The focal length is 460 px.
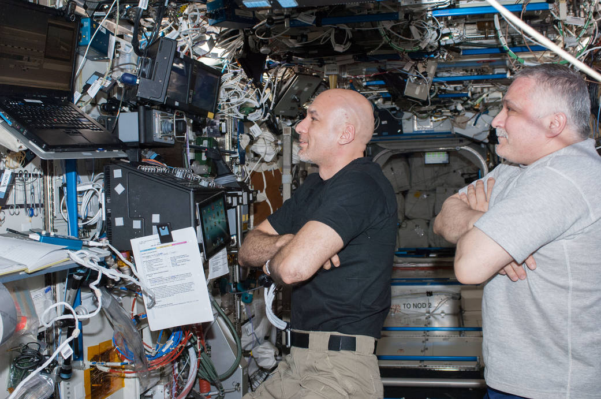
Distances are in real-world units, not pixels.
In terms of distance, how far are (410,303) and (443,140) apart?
7.90ft

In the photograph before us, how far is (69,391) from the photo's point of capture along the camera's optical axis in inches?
95.3

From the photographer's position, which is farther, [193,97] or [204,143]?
[204,143]

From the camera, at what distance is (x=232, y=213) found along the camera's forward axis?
3346 millimetres

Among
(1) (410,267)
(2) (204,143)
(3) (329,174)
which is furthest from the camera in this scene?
(1) (410,267)

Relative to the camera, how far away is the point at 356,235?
1.93 metres

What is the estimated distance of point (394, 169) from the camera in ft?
27.4

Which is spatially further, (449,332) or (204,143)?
(449,332)

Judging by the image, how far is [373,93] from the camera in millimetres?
5555

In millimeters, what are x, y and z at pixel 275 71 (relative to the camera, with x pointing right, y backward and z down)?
(-248, -4543, -1279)

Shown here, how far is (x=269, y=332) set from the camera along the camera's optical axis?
17.1 ft

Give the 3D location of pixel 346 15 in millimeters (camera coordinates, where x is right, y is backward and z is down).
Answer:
(335, -3346, -1349)

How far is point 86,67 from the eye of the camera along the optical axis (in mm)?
2744

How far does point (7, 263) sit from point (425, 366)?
4796 mm

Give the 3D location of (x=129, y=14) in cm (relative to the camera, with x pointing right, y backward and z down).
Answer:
(-113, -300, -122)

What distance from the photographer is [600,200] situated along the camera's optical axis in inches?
58.7

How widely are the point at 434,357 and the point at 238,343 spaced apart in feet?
9.30

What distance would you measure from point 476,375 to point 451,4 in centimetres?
409

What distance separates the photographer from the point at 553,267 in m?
1.55

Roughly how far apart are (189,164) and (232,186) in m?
0.35

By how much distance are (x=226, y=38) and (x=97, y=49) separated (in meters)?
1.35

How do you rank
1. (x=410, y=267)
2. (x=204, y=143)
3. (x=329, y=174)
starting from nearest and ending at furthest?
(x=329, y=174)
(x=204, y=143)
(x=410, y=267)

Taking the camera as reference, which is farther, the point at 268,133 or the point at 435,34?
the point at 268,133
